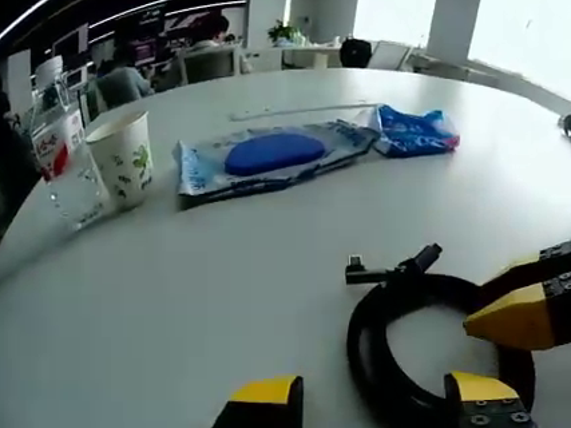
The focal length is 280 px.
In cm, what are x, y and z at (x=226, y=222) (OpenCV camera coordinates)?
(-4.8, 0.6, 22.5)

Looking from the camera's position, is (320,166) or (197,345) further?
(320,166)

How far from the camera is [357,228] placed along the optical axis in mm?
208

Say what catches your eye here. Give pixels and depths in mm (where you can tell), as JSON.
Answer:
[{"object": "paper cup", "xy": [122, 157]}, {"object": "small blue packet", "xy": [416, 130], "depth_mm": 344}, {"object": "red label", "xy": [58, 150]}, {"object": "ring", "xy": [381, 355]}, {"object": "blue lid", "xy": [265, 154], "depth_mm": 292}, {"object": "white round table", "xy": [177, 304], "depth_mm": 164}]

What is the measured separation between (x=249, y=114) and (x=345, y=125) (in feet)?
0.648

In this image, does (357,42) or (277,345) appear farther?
(357,42)

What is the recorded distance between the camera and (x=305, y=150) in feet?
0.970

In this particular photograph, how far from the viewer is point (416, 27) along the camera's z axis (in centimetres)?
268.7

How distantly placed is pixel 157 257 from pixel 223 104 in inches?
17.12

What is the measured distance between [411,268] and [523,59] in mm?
2737

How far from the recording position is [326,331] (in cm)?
14.0

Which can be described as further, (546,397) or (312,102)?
(312,102)

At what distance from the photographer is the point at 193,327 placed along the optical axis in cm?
15.0

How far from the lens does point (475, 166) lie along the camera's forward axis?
0.298m

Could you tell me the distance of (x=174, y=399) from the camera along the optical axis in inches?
4.50

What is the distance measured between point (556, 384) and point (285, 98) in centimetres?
60.7

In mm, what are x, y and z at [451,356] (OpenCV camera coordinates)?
(84, 75, 116)

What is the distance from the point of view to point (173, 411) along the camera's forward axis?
0.109 metres
